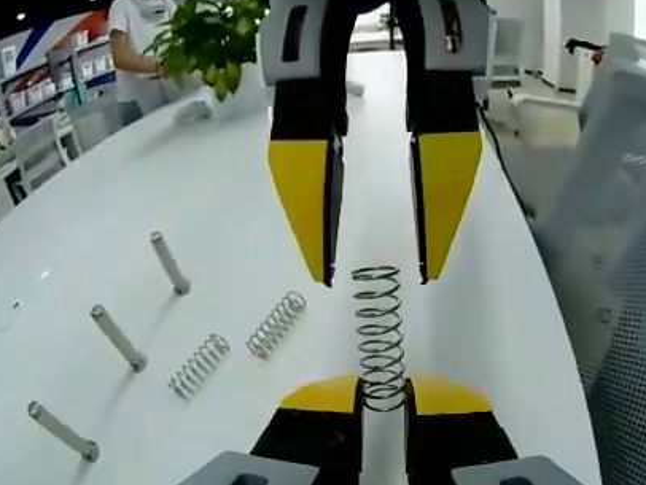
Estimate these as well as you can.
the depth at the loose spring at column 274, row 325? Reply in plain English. I'd say 0.221 meters.
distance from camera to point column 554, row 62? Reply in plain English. 3.114 meters, roughly.
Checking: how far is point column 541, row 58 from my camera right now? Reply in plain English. I'd say 3.497 meters.
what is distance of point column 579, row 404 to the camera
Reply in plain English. 0.130 meters.
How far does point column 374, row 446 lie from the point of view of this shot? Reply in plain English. Somewhere near 0.150 meters.
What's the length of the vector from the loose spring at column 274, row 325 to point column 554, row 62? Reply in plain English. That's roughly 4.770 meters.
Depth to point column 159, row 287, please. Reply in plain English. 0.289 meters or so.
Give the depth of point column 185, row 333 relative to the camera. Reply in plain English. About 0.239 meters.
